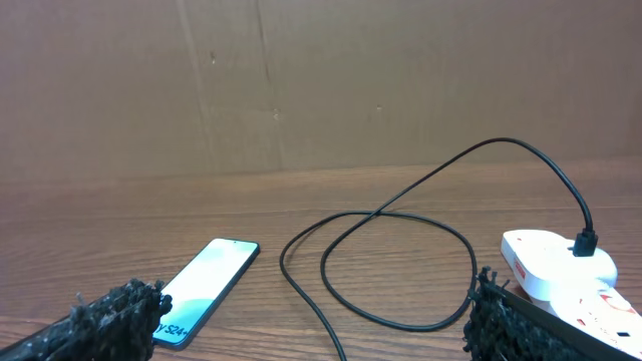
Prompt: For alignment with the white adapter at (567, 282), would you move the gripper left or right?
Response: right

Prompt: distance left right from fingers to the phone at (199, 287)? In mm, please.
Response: left: 136

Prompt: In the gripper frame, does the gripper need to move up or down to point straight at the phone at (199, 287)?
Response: down

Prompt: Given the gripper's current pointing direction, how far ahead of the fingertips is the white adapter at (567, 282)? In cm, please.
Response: 13.4

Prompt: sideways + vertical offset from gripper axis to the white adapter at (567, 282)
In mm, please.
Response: right: 203; down: 115

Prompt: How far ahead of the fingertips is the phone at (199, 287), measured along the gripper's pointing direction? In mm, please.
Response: 209

